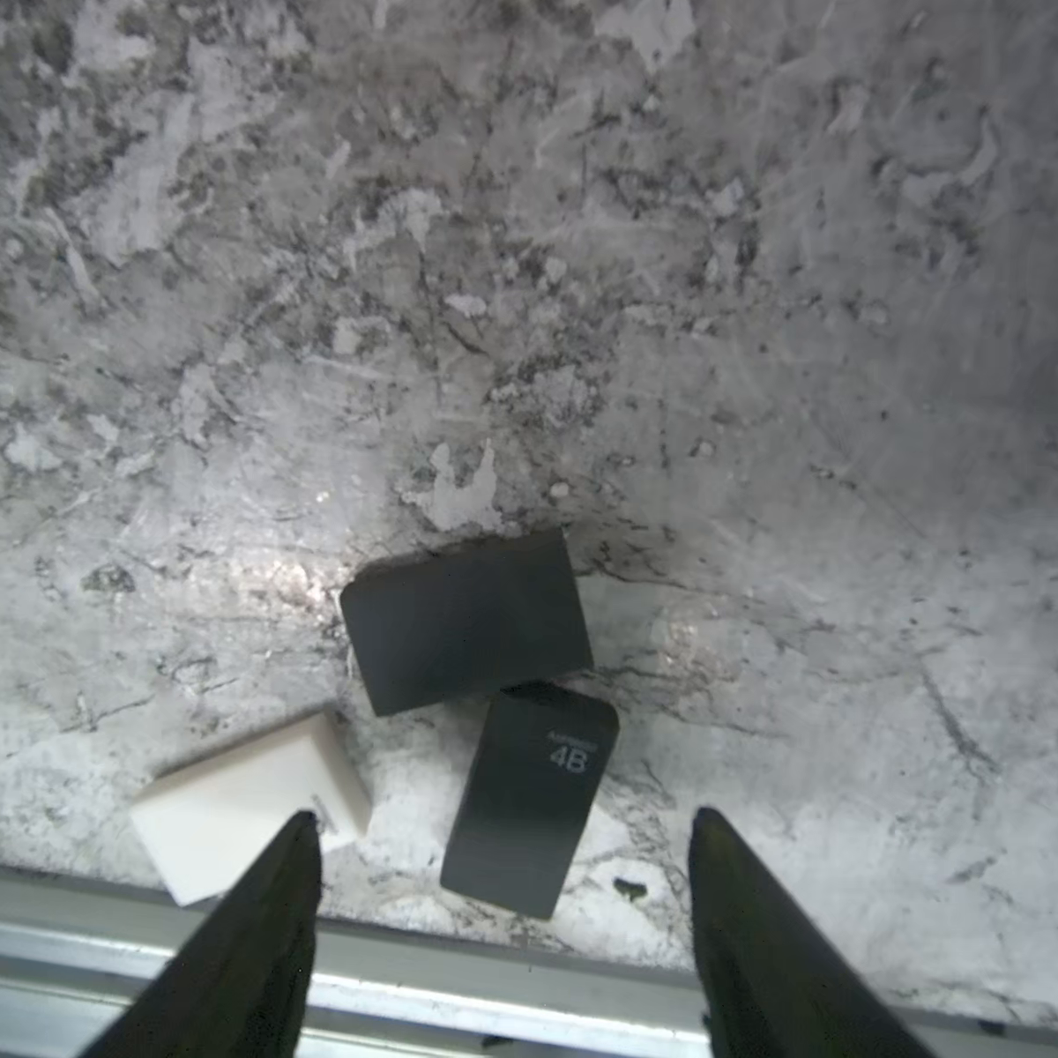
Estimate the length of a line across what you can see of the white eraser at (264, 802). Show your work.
True size ≈ 4.7 cm
Edges: (144, 849), (356, 767)
Size in the image = √((356 − 144)² + (849 − 767)²) = 227 px
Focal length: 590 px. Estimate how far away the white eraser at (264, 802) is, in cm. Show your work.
Depth = focal length × true size / size in the image = 590 × 4.7 / 227 = 12.2 cm
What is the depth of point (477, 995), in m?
0.137
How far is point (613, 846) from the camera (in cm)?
13.1
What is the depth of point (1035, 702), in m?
0.120
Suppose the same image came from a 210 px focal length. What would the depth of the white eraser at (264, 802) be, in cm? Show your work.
Depth = focal length × true size / size in the image = 210 × 4.7 / 227 = 4.3 cm
